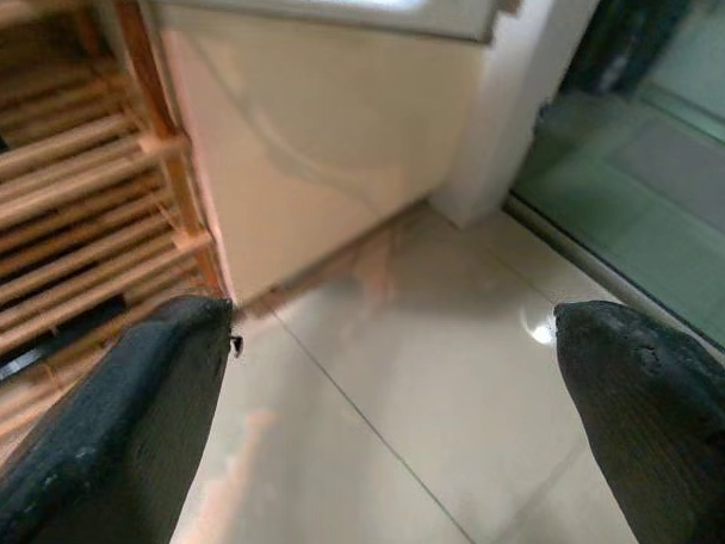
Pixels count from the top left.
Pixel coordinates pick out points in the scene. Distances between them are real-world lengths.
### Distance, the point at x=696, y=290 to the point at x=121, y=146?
It's about 1.047 meters.

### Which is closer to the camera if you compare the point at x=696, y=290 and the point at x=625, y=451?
The point at x=625, y=451, by the look of it.

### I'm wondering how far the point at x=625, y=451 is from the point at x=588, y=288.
My estimate is 0.965 meters.

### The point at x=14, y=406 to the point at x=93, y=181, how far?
Close to 0.487 meters.

